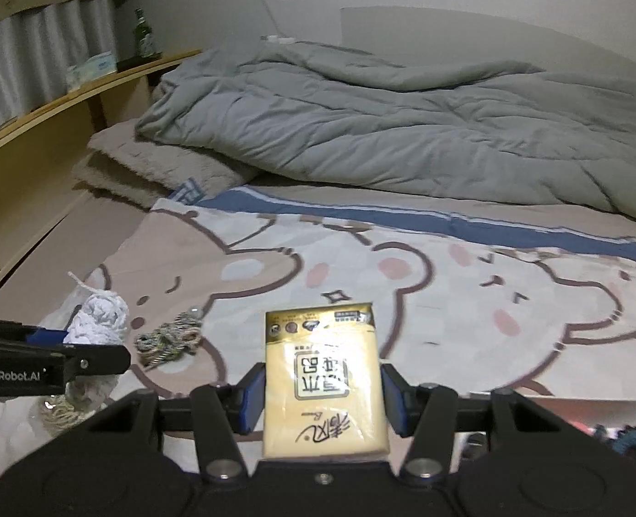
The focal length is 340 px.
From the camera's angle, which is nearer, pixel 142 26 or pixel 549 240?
pixel 549 240

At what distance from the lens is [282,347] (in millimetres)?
134

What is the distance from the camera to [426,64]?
95.4 cm

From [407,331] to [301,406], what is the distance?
0.943ft

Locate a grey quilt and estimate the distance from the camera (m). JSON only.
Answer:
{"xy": [412, 120], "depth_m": 0.719}

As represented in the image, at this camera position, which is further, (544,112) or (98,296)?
(544,112)

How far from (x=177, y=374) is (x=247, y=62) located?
2.781 ft

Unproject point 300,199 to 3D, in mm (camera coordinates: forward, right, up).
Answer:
(687, -36, 120)

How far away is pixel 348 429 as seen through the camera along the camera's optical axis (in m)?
0.11

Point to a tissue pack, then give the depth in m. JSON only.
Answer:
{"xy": [325, 380], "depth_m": 0.124}

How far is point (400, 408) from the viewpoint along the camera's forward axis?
0.325 feet

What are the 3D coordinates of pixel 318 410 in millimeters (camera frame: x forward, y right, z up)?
(118, 0, -56)

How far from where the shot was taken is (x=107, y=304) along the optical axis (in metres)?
0.19

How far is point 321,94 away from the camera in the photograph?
785 mm

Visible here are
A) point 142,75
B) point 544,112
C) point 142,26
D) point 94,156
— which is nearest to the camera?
point 544,112

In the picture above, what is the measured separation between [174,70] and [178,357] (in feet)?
2.50

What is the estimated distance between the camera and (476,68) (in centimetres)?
80.8

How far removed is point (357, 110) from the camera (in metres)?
0.75

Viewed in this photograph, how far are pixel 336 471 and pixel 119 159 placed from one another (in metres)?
0.84
